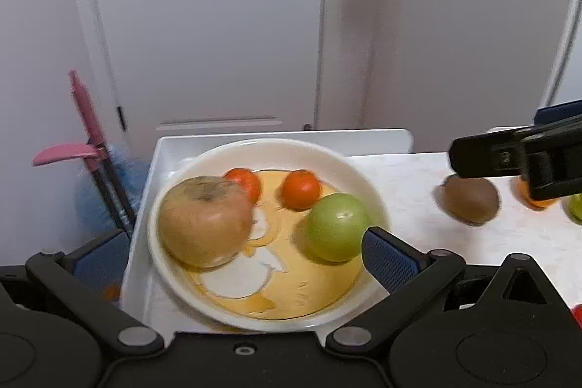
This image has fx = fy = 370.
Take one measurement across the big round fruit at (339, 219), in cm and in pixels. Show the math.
Physical size ~ 5.4 cm
Edge pixels: (323, 259), (350, 195)
Size in the image = sqrt((350 - 323)**2 + (259 - 195)**2) = 69 px
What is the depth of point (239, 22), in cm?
116.8
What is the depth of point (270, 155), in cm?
36.7
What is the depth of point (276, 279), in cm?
27.4
